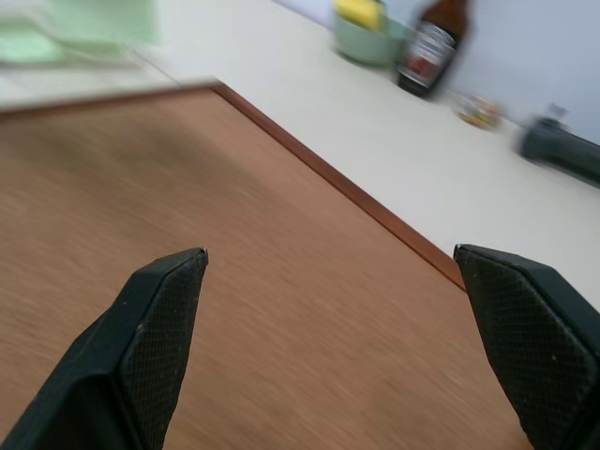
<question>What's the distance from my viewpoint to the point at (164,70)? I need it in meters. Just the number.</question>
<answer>0.411</answer>
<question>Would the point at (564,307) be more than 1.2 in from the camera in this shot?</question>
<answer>Yes.</answer>
